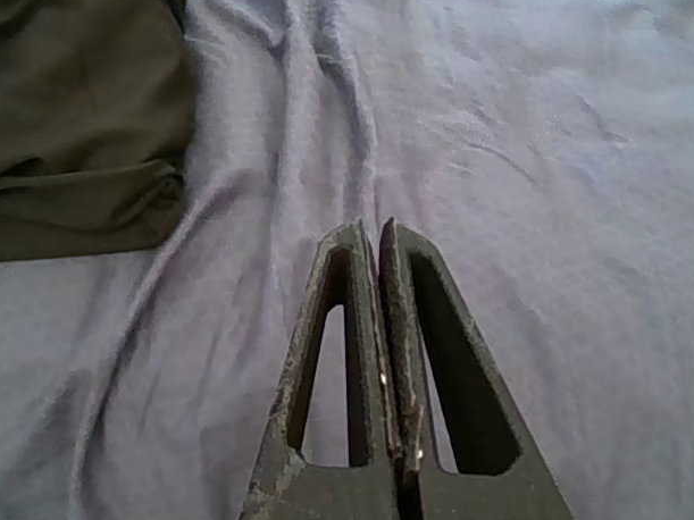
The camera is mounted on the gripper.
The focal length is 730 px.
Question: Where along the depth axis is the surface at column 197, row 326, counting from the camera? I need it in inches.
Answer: The depth is 11.5 inches.

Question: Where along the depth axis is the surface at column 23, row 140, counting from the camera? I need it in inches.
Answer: The depth is 11.5 inches.

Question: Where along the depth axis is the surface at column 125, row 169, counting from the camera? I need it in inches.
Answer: The depth is 11.5 inches.

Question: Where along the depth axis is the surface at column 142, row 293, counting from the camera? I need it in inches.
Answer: The depth is 11.4 inches.

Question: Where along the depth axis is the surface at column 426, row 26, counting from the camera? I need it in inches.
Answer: The depth is 16.9 inches.

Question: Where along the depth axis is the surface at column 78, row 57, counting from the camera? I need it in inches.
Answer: The depth is 12.1 inches.

